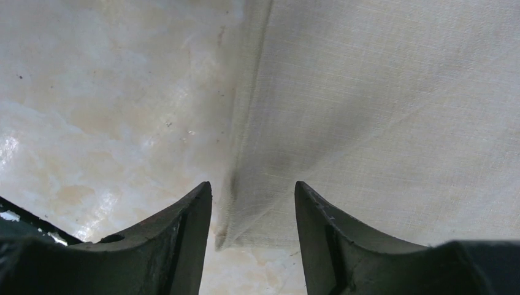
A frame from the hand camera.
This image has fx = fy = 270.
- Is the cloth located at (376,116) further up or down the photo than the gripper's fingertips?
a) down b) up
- b) up
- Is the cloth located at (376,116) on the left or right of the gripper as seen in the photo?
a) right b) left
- a) right
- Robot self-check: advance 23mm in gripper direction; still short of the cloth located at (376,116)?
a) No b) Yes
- b) Yes
